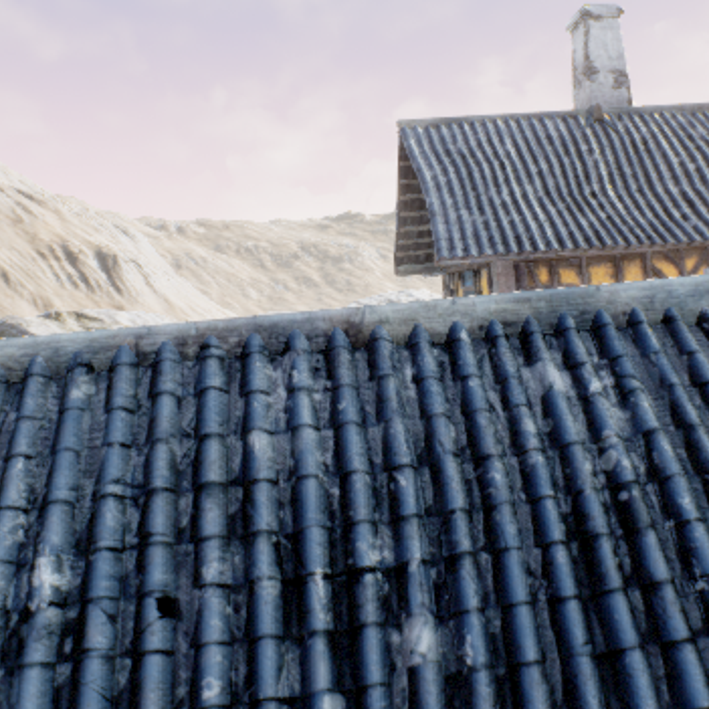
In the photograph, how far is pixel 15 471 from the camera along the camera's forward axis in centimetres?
267

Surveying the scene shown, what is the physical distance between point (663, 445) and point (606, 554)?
55cm

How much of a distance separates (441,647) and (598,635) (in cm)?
58

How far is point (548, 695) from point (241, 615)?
1.10 m

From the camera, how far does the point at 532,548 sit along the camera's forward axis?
258cm

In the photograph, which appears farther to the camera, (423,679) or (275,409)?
(275,409)

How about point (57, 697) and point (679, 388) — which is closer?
point (57, 697)

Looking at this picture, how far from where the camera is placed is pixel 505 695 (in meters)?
2.35

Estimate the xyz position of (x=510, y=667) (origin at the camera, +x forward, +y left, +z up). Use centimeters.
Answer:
(238, -55, -108)

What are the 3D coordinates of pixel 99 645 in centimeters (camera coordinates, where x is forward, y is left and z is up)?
(235, 85, -97)

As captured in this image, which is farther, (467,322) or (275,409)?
(467,322)

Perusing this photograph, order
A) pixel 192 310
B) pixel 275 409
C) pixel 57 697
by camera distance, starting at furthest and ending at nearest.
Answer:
pixel 192 310 > pixel 275 409 > pixel 57 697

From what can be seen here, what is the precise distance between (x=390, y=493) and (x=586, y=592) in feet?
2.68

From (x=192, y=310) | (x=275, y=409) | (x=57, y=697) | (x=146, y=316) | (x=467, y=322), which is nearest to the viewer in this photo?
(x=57, y=697)

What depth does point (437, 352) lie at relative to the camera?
3.05m

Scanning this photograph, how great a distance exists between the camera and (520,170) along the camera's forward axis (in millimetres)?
12092

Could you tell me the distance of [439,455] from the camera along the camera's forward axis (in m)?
2.73

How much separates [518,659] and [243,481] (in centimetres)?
121

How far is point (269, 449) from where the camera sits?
9.03ft

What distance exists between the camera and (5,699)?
229 cm

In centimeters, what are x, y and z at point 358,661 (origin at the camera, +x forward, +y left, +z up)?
(237, -2, -105)

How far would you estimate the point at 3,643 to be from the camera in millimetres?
2383

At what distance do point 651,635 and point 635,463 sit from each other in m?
0.65
